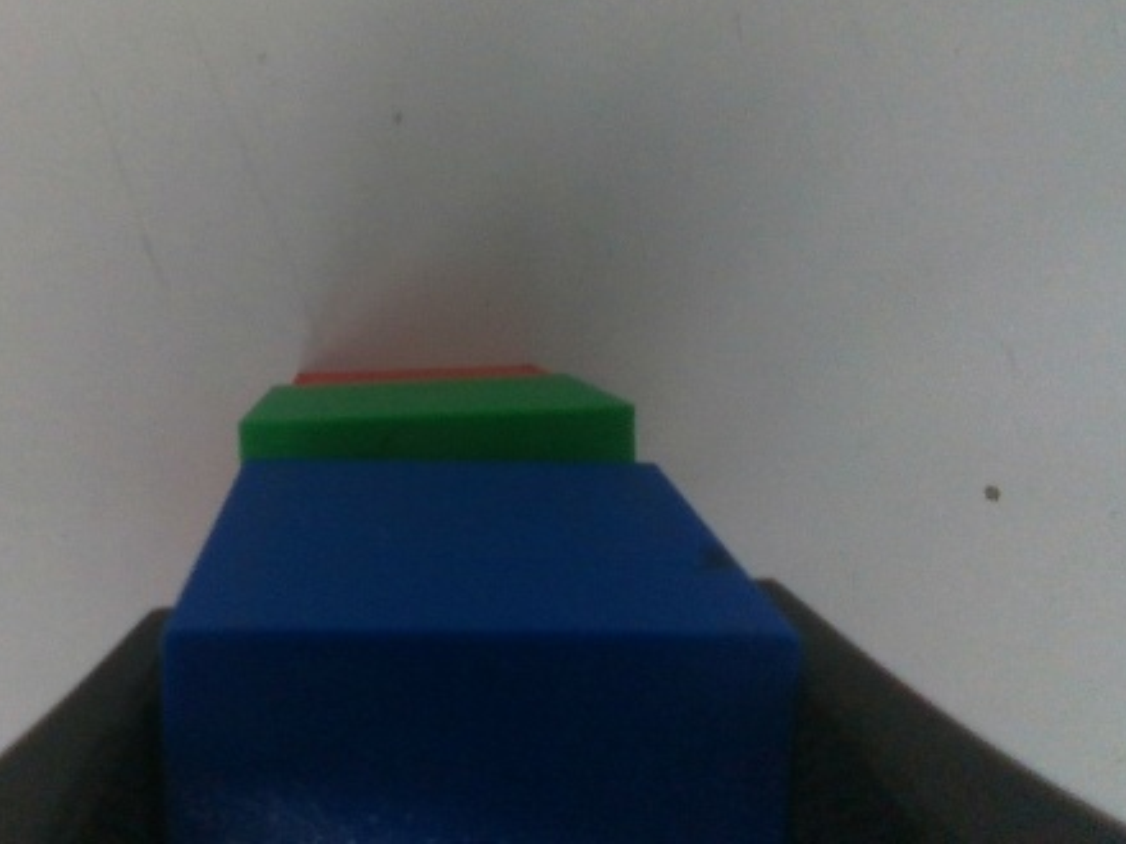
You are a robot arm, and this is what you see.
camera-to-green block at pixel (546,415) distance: 17.2 centimeters
